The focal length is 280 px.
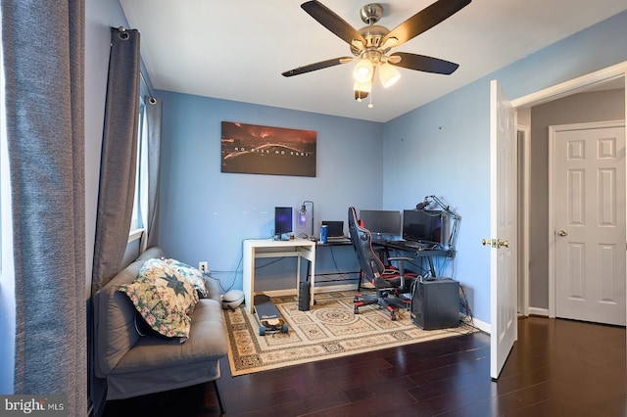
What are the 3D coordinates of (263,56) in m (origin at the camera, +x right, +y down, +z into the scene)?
(-0.46, -1.38, 2.56)

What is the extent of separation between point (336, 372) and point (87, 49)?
99.2 inches

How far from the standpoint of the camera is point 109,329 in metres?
1.45

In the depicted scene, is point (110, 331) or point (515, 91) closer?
point (110, 331)

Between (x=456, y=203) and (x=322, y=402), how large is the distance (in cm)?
252

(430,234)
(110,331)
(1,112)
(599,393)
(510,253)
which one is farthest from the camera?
(430,234)

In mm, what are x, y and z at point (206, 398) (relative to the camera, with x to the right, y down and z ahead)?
(-675, 1198, 1771)

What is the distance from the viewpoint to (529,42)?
2307 mm

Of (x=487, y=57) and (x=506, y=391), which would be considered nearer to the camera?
(x=506, y=391)

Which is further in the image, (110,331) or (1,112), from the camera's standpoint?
(110,331)

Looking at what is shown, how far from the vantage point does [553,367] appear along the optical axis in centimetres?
216

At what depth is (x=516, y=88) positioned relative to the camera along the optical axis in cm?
261

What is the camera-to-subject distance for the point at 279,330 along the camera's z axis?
2.69m

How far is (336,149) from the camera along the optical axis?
4.28m

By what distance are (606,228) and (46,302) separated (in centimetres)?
459

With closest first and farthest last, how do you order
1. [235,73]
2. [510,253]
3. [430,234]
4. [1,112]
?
1. [1,112]
2. [510,253]
3. [235,73]
4. [430,234]

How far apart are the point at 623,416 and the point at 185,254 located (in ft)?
12.9

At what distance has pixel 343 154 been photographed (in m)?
4.32

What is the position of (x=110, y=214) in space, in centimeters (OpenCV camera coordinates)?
(-121, 4, 167)

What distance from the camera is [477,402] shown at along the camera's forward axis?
5.80ft

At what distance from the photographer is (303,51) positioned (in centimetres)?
247

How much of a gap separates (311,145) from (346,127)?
2.24 ft

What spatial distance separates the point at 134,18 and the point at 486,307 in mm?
3986
